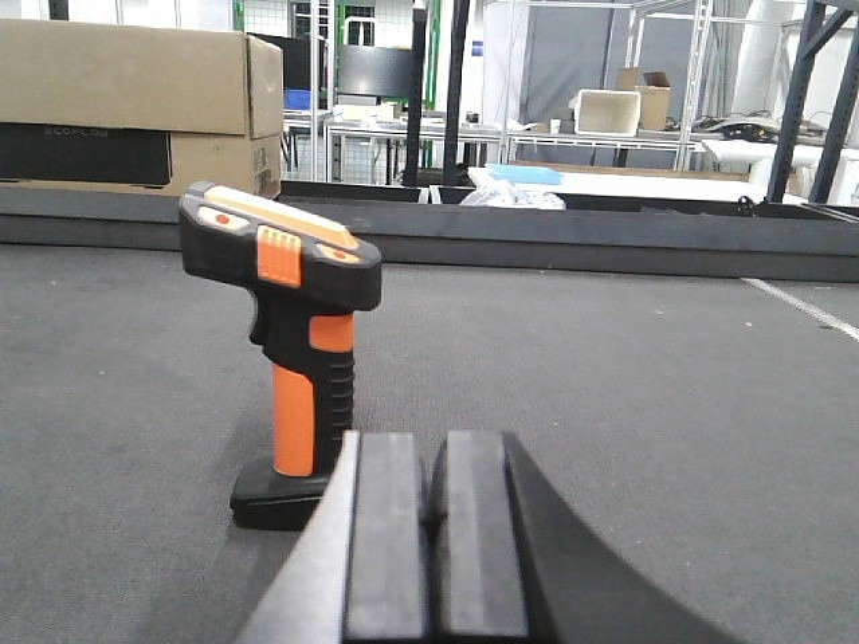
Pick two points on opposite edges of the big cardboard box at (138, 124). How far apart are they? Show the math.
True size ≈ 21.8 cm
Edge pixels: (136, 191), (143, 27)
Apparent size = √((143 - 136)² + (191 - 27)²) = 164 px
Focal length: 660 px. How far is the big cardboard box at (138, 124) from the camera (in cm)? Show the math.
Depth = focal length · true size / apparent size = 660 · 21.8 / 164 = 87.7 cm
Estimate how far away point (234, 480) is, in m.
0.417
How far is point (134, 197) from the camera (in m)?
0.917
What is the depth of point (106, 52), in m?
0.852
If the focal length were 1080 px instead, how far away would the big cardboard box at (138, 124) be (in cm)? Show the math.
Depth = focal length · true size / apparent size = 1080 · 21.8 / 164 = 143.6 cm
